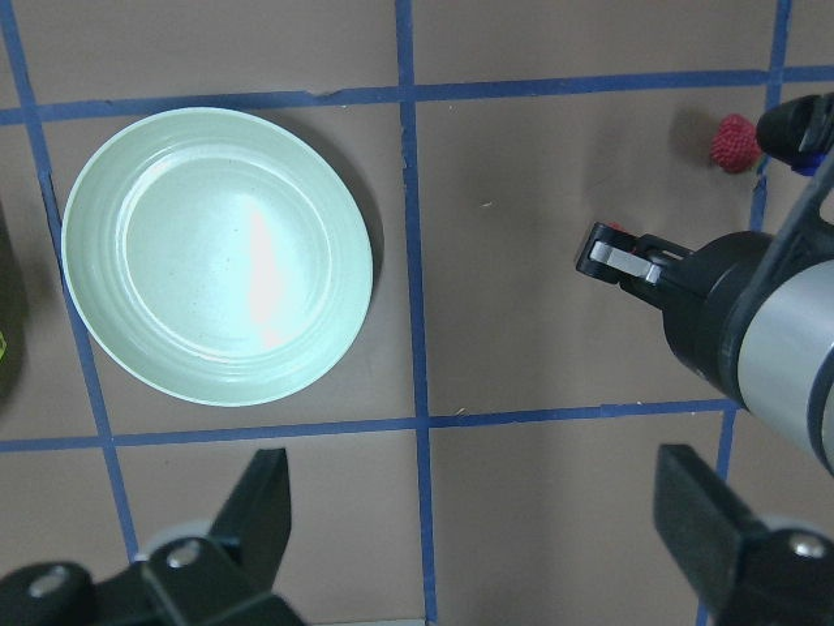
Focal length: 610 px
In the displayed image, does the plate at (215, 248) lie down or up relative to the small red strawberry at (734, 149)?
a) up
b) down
b
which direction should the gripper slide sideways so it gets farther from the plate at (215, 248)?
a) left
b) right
b
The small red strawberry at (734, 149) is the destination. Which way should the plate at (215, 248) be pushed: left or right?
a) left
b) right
b
